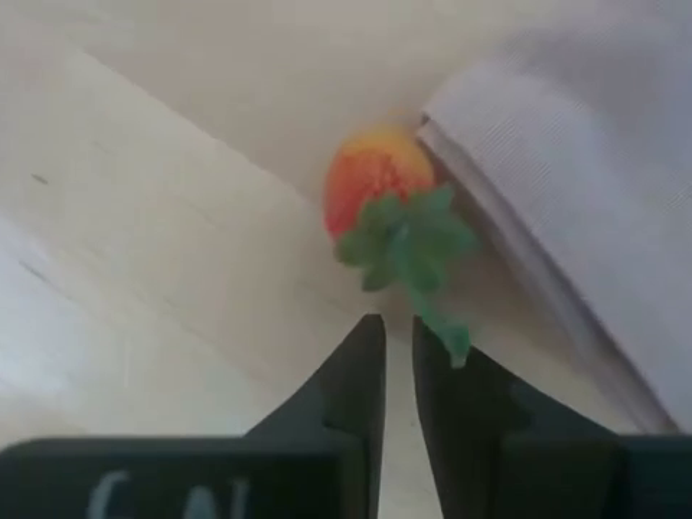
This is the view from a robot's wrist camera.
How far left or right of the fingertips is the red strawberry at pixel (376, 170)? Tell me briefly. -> 0.3 inches left, roughly.
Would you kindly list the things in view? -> Toy-like strawberry, folded greyish cloth, pale wooden surface, dark gripper jaws
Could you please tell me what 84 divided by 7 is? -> 12
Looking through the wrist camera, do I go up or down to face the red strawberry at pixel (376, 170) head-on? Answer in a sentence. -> The answer is up.
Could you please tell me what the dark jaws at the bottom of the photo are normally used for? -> They are normally used for gripping and picking up objects.
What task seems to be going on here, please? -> Probably reaching to pick something up
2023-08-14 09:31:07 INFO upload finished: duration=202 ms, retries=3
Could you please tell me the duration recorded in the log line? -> 202 ms
